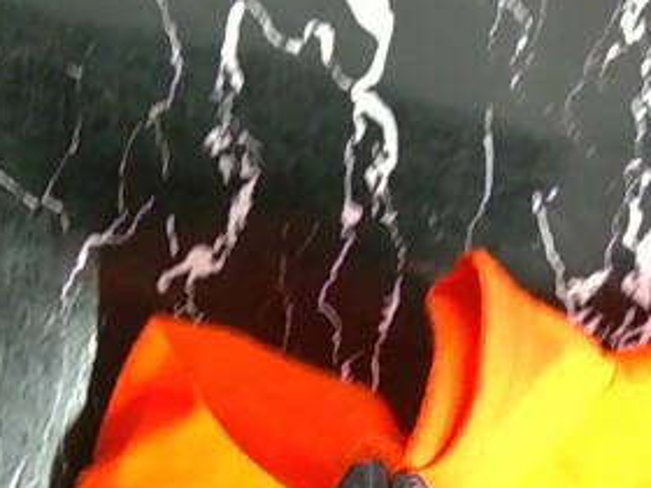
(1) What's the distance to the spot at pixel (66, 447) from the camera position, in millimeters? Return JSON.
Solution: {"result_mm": 290}
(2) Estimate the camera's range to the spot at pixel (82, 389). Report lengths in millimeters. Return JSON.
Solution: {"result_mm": 290}
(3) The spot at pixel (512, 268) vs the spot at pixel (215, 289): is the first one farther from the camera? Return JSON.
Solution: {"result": true}
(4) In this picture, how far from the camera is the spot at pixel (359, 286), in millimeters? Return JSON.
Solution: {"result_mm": 327}
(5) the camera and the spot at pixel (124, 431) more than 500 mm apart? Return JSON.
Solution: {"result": false}
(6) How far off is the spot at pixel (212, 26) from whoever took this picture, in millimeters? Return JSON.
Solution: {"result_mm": 298}
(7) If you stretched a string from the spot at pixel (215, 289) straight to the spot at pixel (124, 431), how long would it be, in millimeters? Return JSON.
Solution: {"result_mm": 55}
